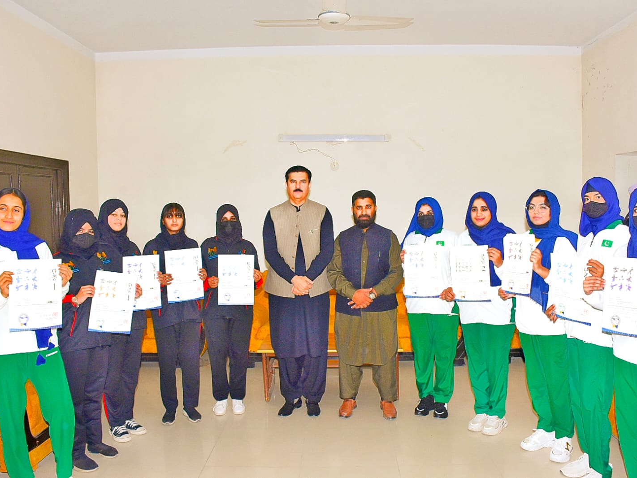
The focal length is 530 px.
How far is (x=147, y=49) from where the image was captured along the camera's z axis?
596 cm

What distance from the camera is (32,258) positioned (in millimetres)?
2860

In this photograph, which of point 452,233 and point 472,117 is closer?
point 452,233

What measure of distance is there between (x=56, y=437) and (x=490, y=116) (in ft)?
16.8

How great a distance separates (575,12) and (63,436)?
533 cm

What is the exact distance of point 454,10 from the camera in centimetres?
479

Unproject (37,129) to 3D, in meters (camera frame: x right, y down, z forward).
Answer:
(-2.67, -1.04, 5.08)

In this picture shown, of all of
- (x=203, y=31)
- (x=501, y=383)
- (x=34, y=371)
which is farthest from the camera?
(x=203, y=31)

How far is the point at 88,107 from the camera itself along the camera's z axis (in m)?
5.94

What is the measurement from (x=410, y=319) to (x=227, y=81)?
3.61 meters

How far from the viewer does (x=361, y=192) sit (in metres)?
3.89

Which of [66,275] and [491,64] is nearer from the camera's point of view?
[66,275]

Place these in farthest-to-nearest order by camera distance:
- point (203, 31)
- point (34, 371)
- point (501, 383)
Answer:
1. point (203, 31)
2. point (501, 383)
3. point (34, 371)

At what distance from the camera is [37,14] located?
491 centimetres

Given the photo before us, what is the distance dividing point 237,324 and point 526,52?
4.40 metres

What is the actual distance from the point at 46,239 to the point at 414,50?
442 centimetres

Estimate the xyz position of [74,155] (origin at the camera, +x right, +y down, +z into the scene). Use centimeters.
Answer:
(-261, -89, 569)

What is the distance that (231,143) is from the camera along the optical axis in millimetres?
6018

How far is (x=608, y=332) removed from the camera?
242 cm

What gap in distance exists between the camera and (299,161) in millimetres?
5981

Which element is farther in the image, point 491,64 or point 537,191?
point 491,64

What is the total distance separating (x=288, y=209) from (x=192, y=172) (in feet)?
7.78

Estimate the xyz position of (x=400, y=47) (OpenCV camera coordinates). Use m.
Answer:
(0.93, -2.15, 5.86)
